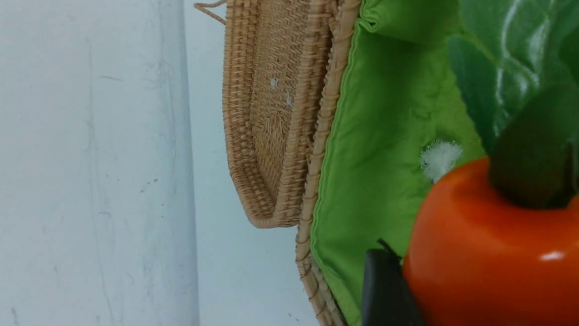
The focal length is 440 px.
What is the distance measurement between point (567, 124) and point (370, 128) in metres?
0.141

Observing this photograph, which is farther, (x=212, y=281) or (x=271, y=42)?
(x=212, y=281)

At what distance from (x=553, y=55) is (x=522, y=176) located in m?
0.022

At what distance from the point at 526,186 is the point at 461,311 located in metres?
0.026

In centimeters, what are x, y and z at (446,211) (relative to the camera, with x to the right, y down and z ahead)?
(3.1, 1.0, 8.7)

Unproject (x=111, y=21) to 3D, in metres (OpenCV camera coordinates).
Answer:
(-0.171, -0.136, 0.436)

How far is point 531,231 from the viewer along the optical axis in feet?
0.259

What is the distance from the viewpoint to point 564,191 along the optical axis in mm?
80

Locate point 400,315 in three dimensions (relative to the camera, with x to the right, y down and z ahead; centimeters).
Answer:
(2.1, 3.0, 8.6)

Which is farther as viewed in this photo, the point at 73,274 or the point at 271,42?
the point at 73,274

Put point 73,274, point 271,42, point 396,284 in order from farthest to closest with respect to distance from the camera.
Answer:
point 73,274, point 271,42, point 396,284

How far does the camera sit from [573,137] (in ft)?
0.252

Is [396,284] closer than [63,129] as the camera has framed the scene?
Yes

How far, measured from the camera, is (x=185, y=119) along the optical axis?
538 millimetres

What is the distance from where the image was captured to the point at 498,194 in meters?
0.087

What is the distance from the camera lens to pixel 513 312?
0.258 ft

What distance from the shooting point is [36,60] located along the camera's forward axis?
0.400m

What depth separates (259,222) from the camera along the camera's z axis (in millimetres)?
309

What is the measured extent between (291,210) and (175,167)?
302 millimetres

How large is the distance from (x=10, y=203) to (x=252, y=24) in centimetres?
28.3

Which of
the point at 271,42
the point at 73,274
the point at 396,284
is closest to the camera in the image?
the point at 396,284

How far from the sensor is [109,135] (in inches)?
18.74

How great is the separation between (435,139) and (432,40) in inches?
2.14
